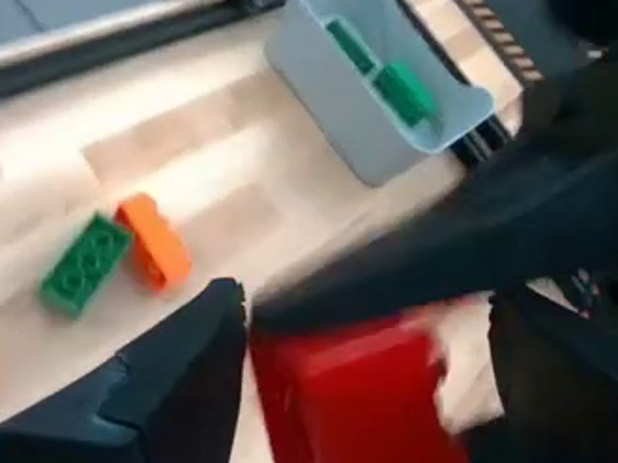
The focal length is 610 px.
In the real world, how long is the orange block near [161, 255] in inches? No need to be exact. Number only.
3

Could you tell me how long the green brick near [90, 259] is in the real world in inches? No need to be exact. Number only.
3

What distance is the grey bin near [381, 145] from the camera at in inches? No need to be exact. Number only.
21

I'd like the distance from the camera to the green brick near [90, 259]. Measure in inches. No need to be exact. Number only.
16

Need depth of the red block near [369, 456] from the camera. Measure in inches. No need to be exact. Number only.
4

